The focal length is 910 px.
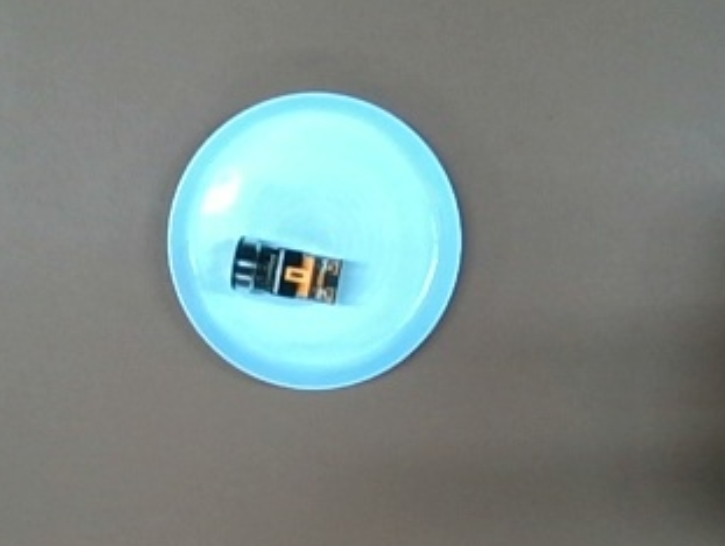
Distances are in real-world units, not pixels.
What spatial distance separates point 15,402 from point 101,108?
0.201 metres

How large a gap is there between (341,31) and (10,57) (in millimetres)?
211

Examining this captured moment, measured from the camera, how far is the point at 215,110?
590 mm

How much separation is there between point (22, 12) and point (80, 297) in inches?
7.17

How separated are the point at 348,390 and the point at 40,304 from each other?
0.692 feet

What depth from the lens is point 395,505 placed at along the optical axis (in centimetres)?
60.2

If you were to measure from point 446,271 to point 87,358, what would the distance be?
242mm

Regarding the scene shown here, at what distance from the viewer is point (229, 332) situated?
23.06 inches

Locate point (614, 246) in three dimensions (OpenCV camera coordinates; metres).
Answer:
(0.164, -0.016, 0.606)

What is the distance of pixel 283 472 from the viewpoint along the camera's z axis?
23.54 inches

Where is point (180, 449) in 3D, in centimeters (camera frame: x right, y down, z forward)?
(-12.2, 11.8, 59.4)

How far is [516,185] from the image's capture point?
60.2cm

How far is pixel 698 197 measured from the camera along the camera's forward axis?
0.608 metres

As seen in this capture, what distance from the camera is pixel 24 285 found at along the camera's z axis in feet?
1.920

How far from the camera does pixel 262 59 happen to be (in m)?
0.591

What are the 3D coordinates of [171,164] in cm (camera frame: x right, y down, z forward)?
(-12.4, -6.9, 58.9)

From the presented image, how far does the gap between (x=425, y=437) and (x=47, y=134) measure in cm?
31.6

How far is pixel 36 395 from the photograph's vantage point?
23.13 inches
